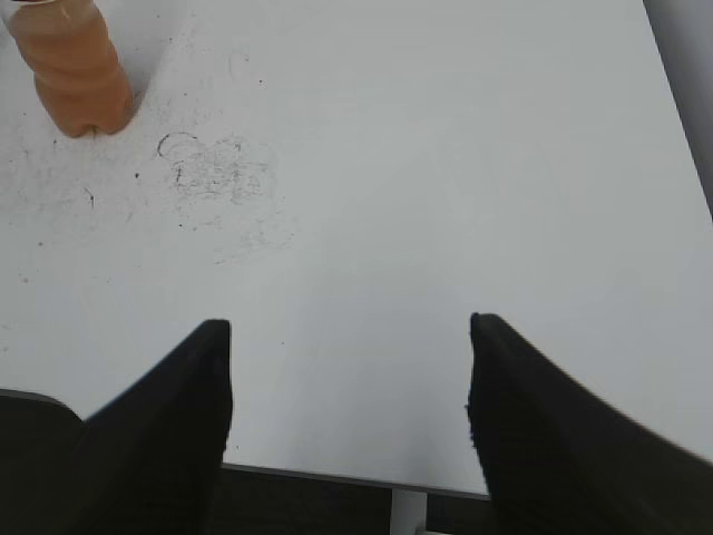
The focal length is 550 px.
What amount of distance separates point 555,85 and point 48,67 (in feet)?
1.302

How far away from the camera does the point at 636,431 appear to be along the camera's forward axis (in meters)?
0.076

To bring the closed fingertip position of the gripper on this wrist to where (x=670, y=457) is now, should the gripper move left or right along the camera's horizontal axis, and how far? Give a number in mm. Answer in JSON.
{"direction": "right", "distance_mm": 40}

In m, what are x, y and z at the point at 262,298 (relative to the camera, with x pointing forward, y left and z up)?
(0.352, 0.062, -0.033)

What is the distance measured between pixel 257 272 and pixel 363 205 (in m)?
0.093

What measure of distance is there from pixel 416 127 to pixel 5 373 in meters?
0.328

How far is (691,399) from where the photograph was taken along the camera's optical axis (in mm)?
345

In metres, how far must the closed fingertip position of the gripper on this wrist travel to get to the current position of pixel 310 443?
0.207

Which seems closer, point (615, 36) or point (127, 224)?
point (127, 224)

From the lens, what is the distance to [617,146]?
0.454 metres

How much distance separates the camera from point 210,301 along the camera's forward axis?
0.347 meters

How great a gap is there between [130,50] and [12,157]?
0.442 feet

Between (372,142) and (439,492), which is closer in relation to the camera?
(439,492)

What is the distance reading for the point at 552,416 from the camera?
8.0cm

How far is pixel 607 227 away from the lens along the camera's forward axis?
409 mm

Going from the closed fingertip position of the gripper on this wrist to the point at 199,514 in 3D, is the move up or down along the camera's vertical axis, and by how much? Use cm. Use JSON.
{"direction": "down", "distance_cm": 2.1}

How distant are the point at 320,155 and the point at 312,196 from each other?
1.59 inches

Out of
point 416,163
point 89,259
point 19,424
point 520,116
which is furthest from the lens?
point 520,116

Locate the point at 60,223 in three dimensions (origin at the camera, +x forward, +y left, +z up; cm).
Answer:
(36.6, 19.8, 1.6)

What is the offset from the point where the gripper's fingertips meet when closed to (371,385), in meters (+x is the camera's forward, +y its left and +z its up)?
(0.208, -0.009, -0.057)

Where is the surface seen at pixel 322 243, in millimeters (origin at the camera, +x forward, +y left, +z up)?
(379, 25, 3)

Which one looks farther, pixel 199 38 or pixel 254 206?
pixel 199 38

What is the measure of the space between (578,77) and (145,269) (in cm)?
40.0

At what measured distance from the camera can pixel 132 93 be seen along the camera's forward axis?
1.430ft

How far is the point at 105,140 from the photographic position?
40.8 centimetres

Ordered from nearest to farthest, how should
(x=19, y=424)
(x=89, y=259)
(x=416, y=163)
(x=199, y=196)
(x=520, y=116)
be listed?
(x=19, y=424), (x=89, y=259), (x=199, y=196), (x=416, y=163), (x=520, y=116)

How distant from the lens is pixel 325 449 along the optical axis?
1.008 feet
